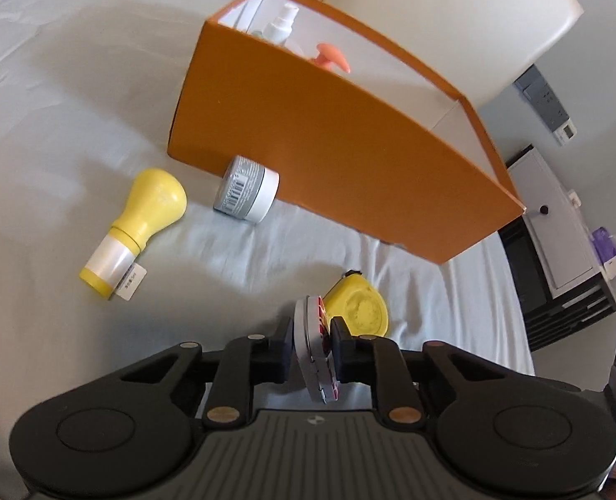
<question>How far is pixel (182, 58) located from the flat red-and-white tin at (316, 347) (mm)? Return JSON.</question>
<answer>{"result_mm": 336}</answer>
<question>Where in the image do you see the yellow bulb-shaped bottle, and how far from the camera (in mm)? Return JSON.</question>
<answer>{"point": [138, 227], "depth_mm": 160}</answer>
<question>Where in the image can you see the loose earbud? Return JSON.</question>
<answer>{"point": null}</answer>
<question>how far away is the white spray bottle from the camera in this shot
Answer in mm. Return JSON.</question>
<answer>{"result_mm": 213}</answer>
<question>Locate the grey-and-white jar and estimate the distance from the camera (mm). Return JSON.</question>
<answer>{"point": [248, 190], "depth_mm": 200}</answer>
